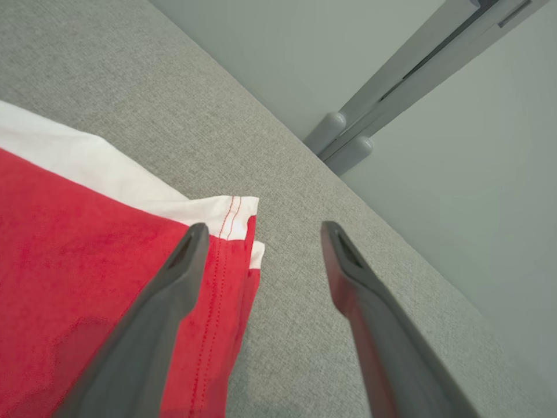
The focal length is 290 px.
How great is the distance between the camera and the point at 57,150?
0.462ft

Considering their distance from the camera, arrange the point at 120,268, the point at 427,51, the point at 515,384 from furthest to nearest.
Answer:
1. the point at 427,51
2. the point at 515,384
3. the point at 120,268

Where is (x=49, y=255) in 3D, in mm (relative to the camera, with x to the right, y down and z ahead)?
(-110, 22, 127)

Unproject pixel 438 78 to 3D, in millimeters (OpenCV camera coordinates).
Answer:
(220, -181, 409)

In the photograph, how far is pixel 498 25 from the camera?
1.120ft

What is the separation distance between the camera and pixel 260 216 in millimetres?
209

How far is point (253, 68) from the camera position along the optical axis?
0.531 meters

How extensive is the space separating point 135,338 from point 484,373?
1.090 feet

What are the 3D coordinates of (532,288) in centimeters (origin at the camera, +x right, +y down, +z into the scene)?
(46.6, 14.7, 55.2)

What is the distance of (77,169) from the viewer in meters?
0.144

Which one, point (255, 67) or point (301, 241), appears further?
point (255, 67)

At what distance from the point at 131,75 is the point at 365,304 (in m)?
0.217

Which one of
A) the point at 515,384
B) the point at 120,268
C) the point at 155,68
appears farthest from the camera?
the point at 515,384

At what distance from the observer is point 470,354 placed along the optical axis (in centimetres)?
27.4

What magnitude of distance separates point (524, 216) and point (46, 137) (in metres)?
0.613

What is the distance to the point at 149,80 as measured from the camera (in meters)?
0.206

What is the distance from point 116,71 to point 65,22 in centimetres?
5.2

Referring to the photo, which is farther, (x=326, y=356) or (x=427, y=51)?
(x=427, y=51)

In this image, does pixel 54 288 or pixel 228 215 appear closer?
pixel 54 288

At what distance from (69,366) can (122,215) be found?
0.242 feet

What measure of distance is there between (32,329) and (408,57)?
0.489 metres

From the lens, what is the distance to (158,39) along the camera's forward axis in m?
0.231

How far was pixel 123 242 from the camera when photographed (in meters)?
0.145
